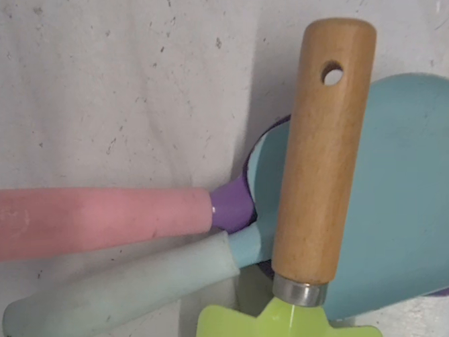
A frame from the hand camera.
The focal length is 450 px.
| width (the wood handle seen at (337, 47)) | 0.021 metres |
